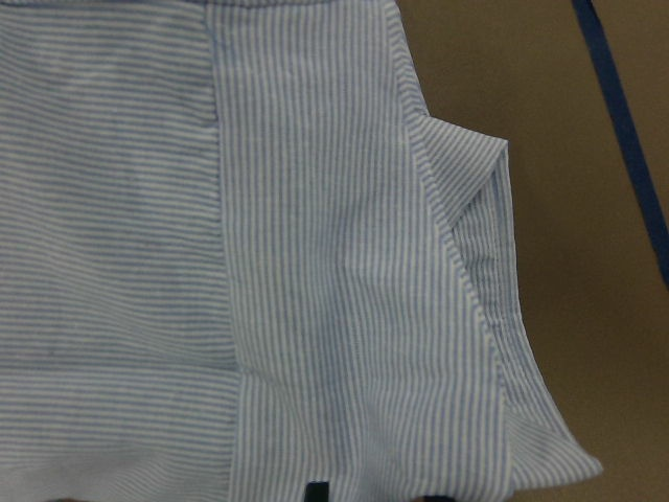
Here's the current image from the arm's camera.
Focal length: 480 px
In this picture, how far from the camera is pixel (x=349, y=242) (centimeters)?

18 centimeters

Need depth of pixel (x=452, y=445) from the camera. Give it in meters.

0.15 meters

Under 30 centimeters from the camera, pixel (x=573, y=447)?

yes

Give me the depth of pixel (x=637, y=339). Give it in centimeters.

23 centimeters

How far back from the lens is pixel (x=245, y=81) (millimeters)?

172 millimeters

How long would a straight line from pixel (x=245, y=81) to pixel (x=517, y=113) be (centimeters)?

12 centimeters

